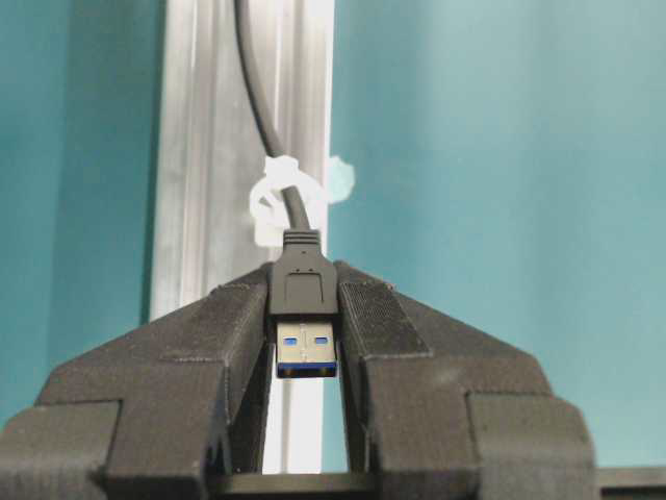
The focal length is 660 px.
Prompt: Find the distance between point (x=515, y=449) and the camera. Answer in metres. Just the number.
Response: 0.071

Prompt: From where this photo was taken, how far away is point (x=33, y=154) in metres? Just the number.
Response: 0.254

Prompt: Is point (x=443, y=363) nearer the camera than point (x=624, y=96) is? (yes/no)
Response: yes

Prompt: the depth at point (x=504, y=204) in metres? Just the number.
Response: 0.262

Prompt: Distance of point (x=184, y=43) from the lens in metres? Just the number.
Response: 0.243

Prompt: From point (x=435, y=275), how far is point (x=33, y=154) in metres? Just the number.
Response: 0.162

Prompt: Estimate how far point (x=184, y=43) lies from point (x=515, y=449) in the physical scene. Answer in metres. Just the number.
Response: 0.210

